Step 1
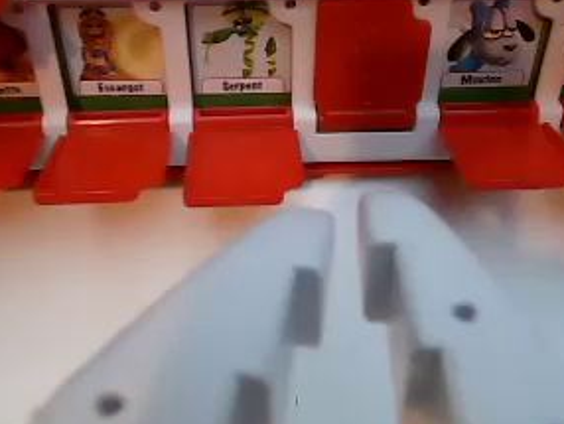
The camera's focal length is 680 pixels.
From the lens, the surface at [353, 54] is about 0.162 meters away.
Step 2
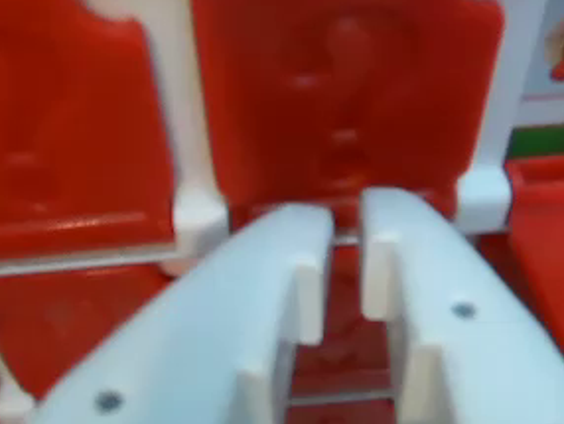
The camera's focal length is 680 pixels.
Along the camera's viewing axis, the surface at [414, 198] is 0.072 meters out.
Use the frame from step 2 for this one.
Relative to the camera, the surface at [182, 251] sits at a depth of 0.078 meters.
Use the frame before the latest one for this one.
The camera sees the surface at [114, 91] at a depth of 0.175 meters.
